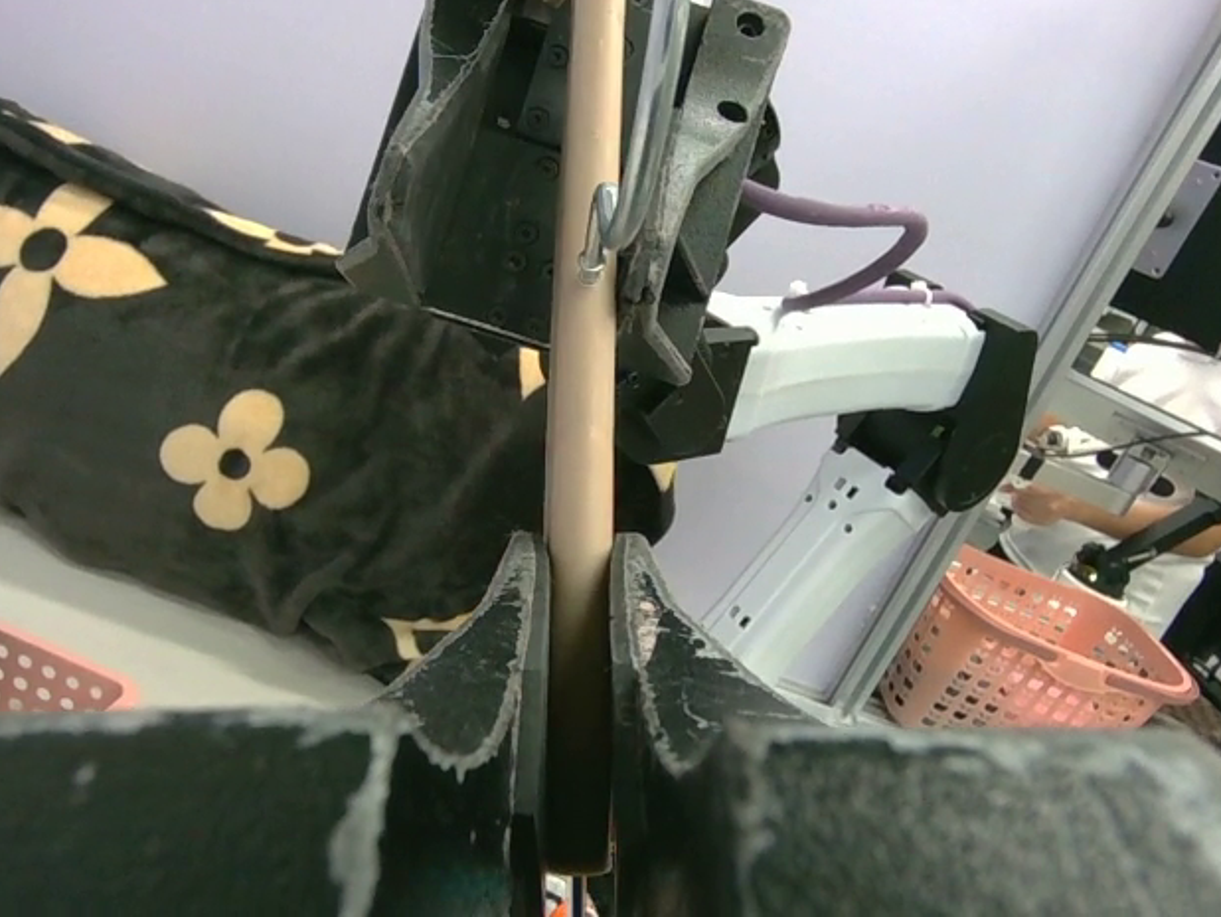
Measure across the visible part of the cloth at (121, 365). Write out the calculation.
Physical size ~ 28.8 cm
Opposite edges: (44, 537), (199, 195)
Apparent size = sqrt((199 - 44)**2 + (537 - 195)**2) = 375 px
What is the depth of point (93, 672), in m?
0.478
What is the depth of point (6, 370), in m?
0.589
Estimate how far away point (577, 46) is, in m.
0.165
